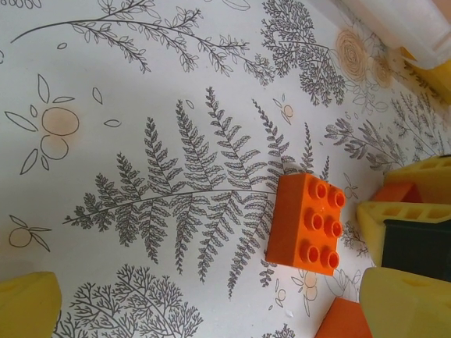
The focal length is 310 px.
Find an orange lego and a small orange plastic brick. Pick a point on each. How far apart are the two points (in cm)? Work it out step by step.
Orange lego: at (306, 229), depth: about 15.3 cm
Small orange plastic brick: at (396, 191), depth: about 21.6 cm
Difference in the image plane: about 8.8 cm
Depth difference = 21.6 - 15.3 = 6.3 cm
Straight-line distance = sqrt(difference in the image plane^2 + depth difference^2) = sqrt(8.8^2 + 6.3^2) = 10.8 cm
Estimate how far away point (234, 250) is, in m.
0.150
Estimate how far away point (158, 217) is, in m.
0.131
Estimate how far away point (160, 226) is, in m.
0.131
